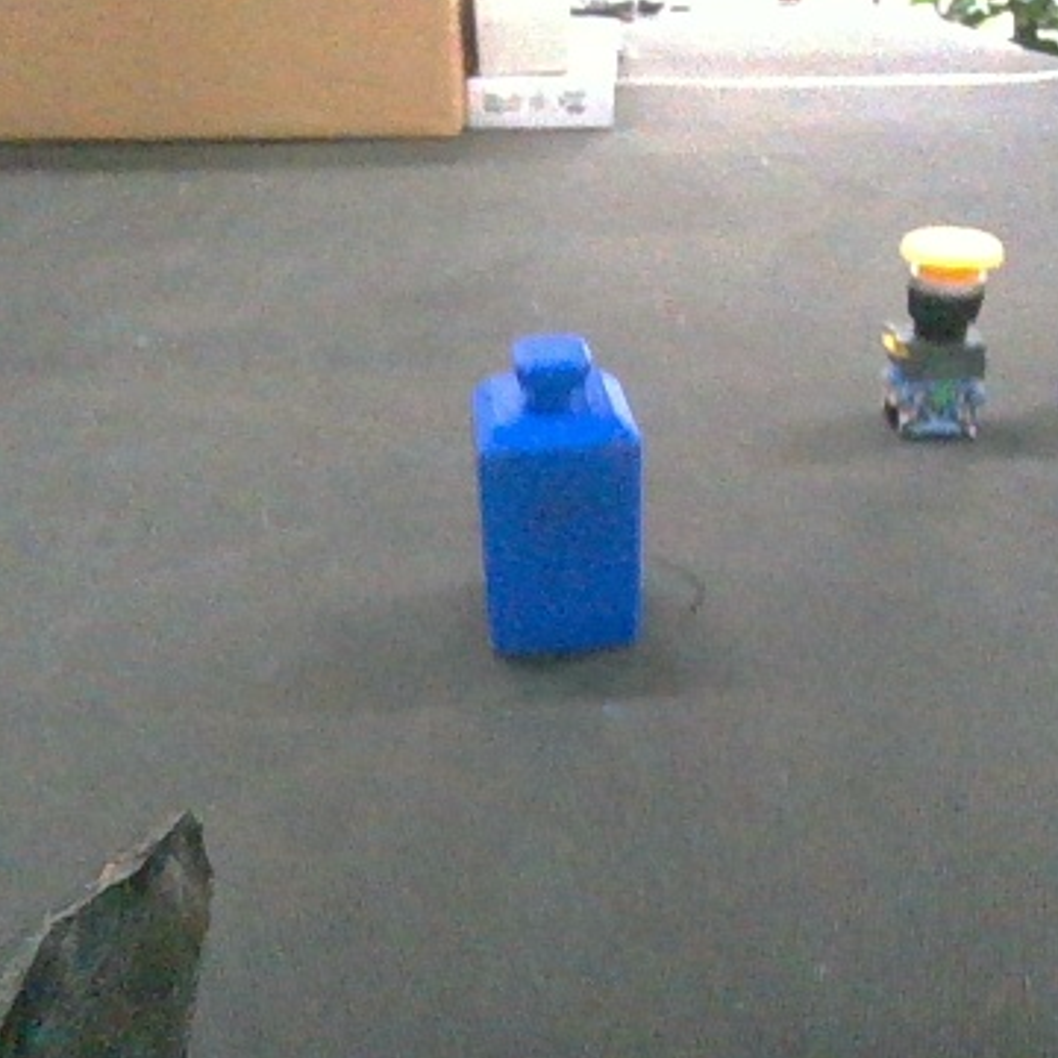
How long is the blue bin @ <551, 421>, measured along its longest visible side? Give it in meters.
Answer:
about 0.096 metres
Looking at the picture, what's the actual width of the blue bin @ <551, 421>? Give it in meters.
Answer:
about 0.046 metres
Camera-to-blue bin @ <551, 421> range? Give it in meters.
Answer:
about 0.337 metres
